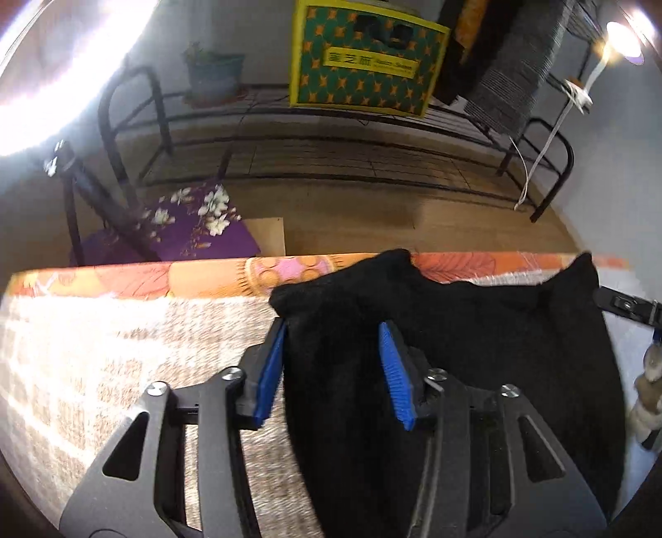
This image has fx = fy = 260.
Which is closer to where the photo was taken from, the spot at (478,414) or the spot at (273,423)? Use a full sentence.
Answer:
Of the spot at (478,414) and the spot at (273,423), the one in front from the camera's view is the spot at (478,414).
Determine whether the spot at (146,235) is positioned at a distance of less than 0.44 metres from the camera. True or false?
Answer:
true
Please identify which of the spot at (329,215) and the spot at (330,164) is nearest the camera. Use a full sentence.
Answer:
Measured from the camera, the closer of the spot at (329,215) and the spot at (330,164) is the spot at (329,215).
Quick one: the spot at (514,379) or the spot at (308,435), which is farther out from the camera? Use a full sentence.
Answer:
Depth comparison of the spot at (308,435) and the spot at (514,379): the farther is the spot at (514,379).
